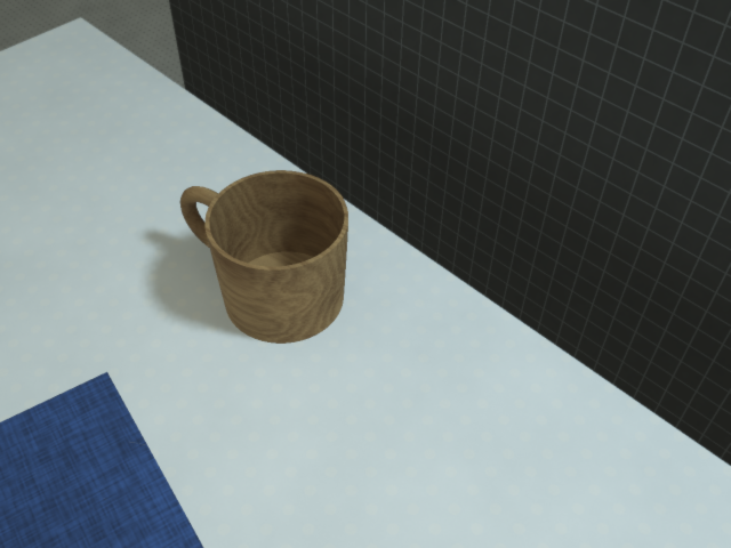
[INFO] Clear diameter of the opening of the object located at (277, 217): 7.6 cm
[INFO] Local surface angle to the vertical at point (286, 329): 3 deg
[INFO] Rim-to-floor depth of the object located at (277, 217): 6.5 cm
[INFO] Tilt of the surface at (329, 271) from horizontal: 87 deg
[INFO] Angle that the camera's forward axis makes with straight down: 42 deg
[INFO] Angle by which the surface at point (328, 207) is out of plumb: 2 deg
